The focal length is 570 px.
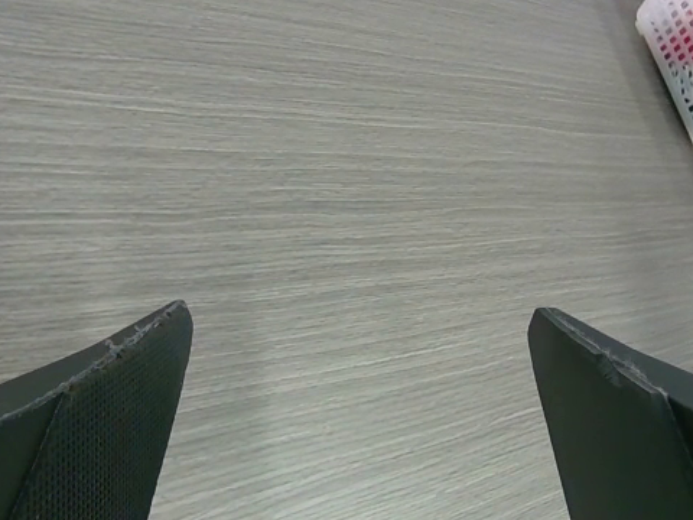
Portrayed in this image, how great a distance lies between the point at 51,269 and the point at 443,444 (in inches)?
9.04

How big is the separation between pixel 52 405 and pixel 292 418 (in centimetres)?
22.1

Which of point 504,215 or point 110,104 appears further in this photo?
point 504,215

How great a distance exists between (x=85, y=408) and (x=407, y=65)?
379 millimetres

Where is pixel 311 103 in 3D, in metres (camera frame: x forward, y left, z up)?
(0.370, 0.023, 0.102)

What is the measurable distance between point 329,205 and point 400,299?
0.073 meters

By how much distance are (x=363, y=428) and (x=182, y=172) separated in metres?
0.172

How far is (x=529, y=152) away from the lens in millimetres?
453

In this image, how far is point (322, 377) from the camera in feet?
1.027

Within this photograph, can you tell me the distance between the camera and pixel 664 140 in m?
0.556

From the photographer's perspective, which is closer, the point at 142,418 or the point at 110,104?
the point at 142,418

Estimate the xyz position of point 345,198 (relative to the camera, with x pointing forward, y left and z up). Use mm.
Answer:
(358, 0, 39)

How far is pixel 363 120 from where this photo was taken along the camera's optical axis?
385 millimetres

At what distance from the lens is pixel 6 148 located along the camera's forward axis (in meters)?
0.280

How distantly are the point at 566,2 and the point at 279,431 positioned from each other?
508 mm

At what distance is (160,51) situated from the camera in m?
0.334

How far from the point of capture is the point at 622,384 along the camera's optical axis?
0.095m

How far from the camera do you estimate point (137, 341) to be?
11.8cm

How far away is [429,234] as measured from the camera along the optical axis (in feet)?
1.243

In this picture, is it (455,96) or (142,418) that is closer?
(142,418)

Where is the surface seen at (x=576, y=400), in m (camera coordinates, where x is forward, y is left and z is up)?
(0.116, -0.048, -0.029)

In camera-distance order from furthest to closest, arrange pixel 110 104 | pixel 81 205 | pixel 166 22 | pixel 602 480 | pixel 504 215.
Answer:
1. pixel 504 215
2. pixel 166 22
3. pixel 110 104
4. pixel 81 205
5. pixel 602 480

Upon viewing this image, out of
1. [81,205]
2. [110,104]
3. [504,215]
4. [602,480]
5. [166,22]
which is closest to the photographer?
[602,480]
